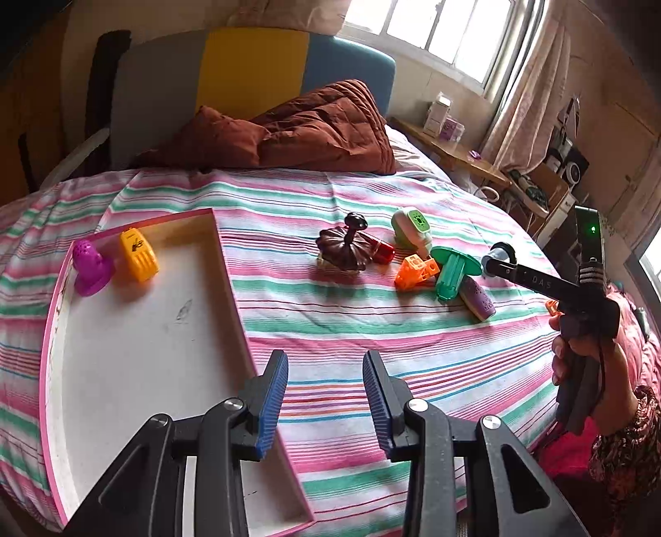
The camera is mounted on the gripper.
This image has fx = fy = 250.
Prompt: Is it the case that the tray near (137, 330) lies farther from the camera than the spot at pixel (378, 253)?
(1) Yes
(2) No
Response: 2

